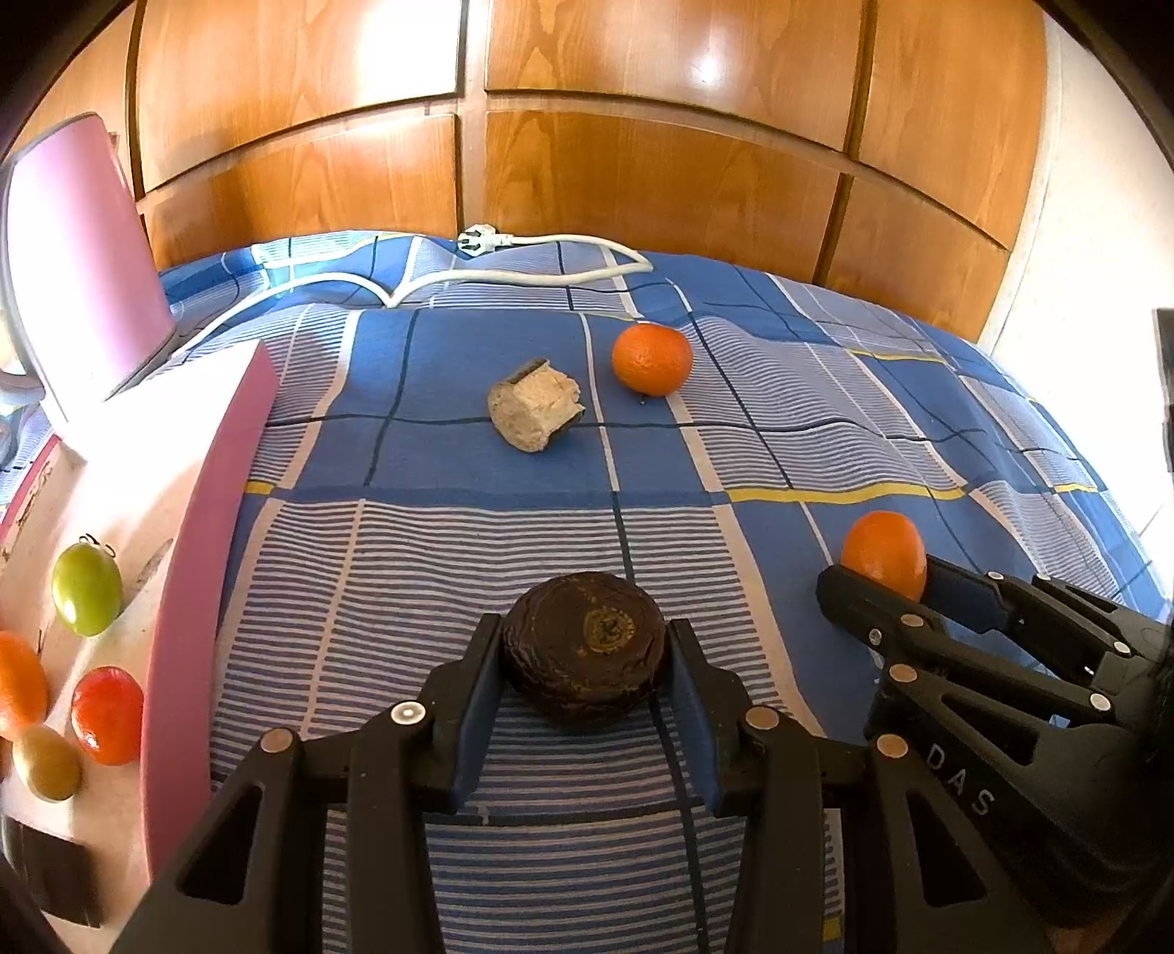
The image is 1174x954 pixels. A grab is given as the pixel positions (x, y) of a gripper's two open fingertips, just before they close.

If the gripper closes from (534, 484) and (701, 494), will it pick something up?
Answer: No

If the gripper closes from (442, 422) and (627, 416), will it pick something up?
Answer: Yes

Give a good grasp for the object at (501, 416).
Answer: [[464, 417], [608, 421]]

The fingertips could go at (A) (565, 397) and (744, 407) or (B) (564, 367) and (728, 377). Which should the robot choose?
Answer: B

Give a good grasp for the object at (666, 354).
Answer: [[582, 368], [715, 381]]

